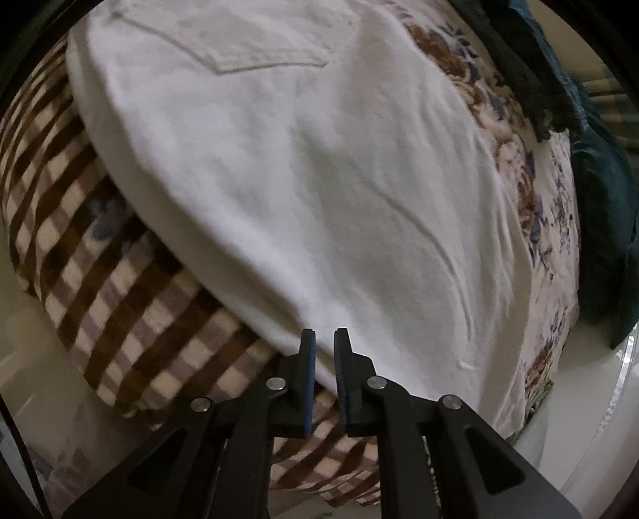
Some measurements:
Depth reading at the white pants located at x=319, y=179? Somewhere near 15.7 cm.
Is the point at x=152, y=117 more than 4.6 cm from where the picture was taken? Reply YES or NO. YES
how far away is the point at x=345, y=189 from the camera in this shot It's about 16.6 cm away.
i need the depth for the point at x=191, y=93 Depth: 10.5 cm.
What's the as-the-crow-flies distance from the point at x=152, y=117 to the white pants located at x=319, y=179? 11.8 cm or so.
quick check: the point at x=389, y=181 or the point at x=274, y=424 closer to cam? The closer one is the point at x=274, y=424.
